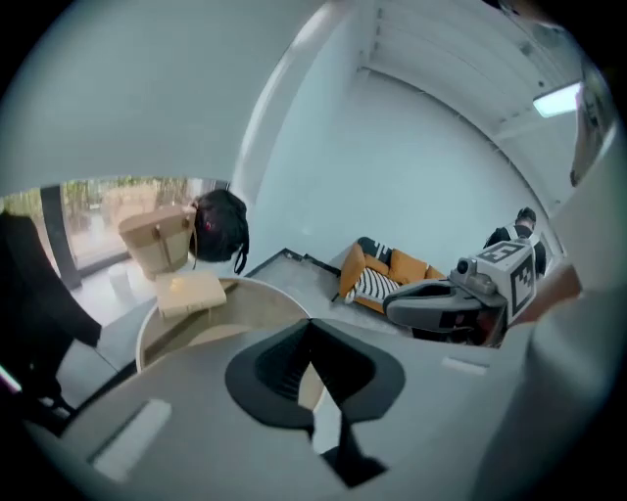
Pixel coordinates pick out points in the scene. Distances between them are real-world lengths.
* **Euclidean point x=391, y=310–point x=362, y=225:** 1.68 m.
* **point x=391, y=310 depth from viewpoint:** 0.13 m.
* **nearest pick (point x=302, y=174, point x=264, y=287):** Point x=264, y=287.
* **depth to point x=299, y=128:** 0.84 m.
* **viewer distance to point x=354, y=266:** 1.28 m.
